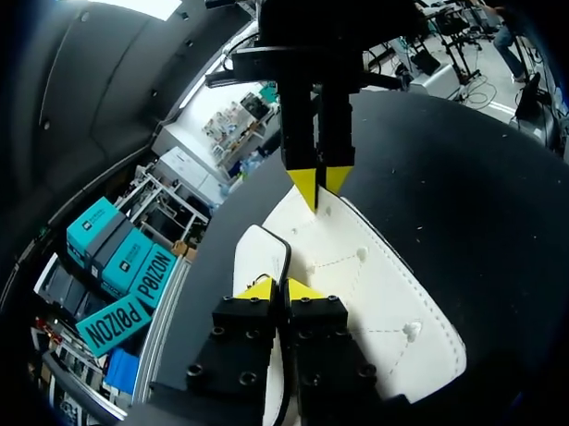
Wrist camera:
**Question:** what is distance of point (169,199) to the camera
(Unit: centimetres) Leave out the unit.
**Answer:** 343.9

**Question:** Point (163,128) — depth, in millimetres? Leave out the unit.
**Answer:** 3909

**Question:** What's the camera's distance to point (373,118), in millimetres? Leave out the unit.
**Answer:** 285

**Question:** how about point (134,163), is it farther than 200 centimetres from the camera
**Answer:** Yes

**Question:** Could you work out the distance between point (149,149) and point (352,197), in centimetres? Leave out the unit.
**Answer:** 553.0

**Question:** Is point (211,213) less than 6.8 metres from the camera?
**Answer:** Yes

